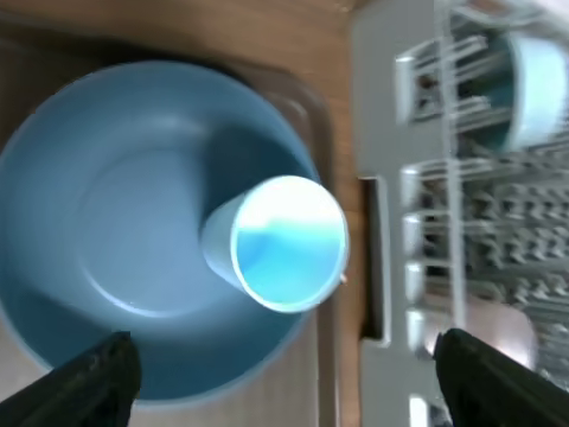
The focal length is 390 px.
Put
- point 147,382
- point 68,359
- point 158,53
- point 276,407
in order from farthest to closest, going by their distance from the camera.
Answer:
point 276,407 → point 158,53 → point 147,382 → point 68,359

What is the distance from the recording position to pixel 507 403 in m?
0.07

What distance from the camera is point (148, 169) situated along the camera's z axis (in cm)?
26.3

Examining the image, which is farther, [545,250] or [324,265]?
[545,250]

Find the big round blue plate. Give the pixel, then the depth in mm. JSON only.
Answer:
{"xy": [82, 239], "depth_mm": 239}

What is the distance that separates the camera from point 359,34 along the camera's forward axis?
0.37 metres

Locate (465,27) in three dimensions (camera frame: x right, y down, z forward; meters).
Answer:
(0.179, -0.183, 0.378)

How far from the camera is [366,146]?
35.5 cm

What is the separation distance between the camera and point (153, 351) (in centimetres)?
24.6

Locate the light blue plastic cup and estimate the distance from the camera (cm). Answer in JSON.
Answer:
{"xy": [285, 242], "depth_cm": 26.9}

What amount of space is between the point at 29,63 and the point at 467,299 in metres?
0.37

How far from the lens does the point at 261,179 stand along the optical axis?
293 mm

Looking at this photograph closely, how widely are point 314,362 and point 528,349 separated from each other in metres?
0.18

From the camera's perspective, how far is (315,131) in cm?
34.4

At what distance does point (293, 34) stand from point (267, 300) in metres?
0.24

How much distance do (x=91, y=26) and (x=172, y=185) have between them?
0.11 meters

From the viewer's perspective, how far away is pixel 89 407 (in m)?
0.07

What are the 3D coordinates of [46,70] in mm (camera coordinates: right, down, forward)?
(-147, -88, 236)

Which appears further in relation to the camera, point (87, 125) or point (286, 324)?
point (286, 324)
